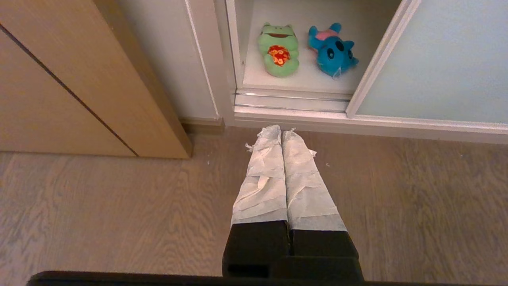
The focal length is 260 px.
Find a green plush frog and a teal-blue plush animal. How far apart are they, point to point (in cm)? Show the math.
Green plush frog: pixel (278, 41), depth ≈ 76.9 cm
Teal-blue plush animal: pixel (335, 60), depth ≈ 73.6 cm
Difference across the image ≈ 17.7 cm
Depth difference = 76.9 − 73.6 = 3.3 cm
Straight-line distance = √(difference across the image² + depth difference²) = √(17.7² + 3.3²) = 18.0 cm
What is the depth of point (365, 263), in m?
0.639
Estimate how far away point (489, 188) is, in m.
0.722
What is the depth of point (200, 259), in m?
0.652
